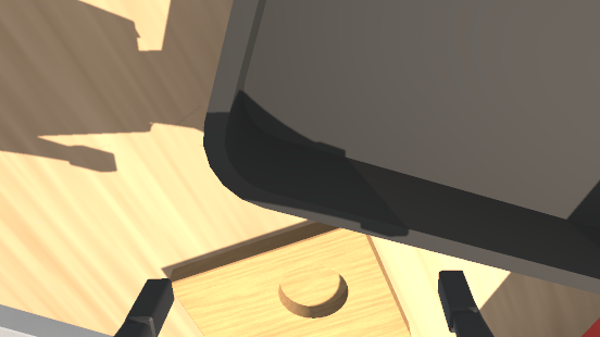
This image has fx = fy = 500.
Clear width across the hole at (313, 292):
2.6 cm
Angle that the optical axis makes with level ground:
60 deg
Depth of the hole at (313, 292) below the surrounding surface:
0.6 cm
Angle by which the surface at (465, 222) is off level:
90 deg
